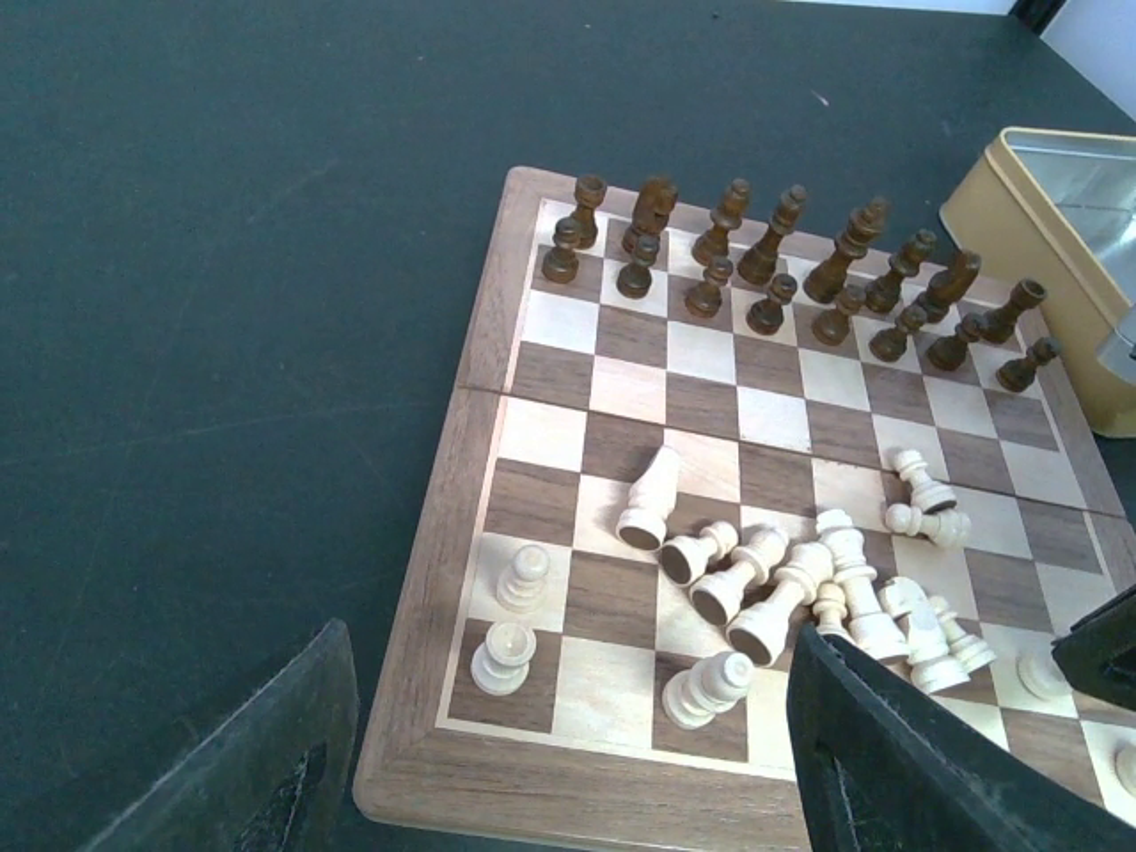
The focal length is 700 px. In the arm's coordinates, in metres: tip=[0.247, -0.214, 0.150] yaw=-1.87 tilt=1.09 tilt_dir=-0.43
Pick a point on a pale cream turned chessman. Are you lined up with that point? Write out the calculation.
Pale cream turned chessman: pixel (716, 595)
Where the gripper would land, going straight down: (479, 799)
Gap right in the picture ≈ 0.069 m
Gap up in the picture ≈ 0.059 m
Picture right, in the arm's axes = (cos(yaw), sin(yaw)) = (cos(-1.87), sin(-1.87)) = (-0.295, -0.956)
Picture up, in the arm's axes = (-sin(yaw), cos(yaw)) = (0.956, -0.295)
Move = gap right × picture right + gap up × picture up = 0.069 × (-0.295, -0.956) + 0.059 × (0.956, -0.295) = (0.036, -0.083) m
Goal = tip + move = (0.247, -0.214) + (0.036, -0.083) = (0.283, -0.297) m
Distance to move = √(0.036² + (-0.083)²) = 0.090 m
Lined up (within 0.02 m)? 0.090 ≥ 0.02, so no
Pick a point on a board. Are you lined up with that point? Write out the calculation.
Board: pixel (581, 377)
Where the gripper would land, going straight down: (479, 799)
Gap right in the picture ≈ 0.027 m
Gap up in the picture ≈ 0.151 m
Picture right, in the arm's axes = (cos(yaw), sin(yaw)) = (cos(-1.87), sin(-1.87)) = (-0.295, -0.956)
Picture up, in the arm's axes = (-sin(yaw), cos(yaw)) = (0.956, -0.295)
Move = gap right × picture right + gap up × picture up = 0.027 × (-0.295, -0.956) + 0.151 × (0.956, -0.295) = (0.136, -0.070) m
Goal = tip + move = (0.247, -0.214) + (0.136, -0.070) = (0.383, -0.284) m
Distance to move = √(0.136² + (-0.070)²) = 0.153 m
Lined up (within 0.02 m)? 0.153 ≥ 0.02, so no
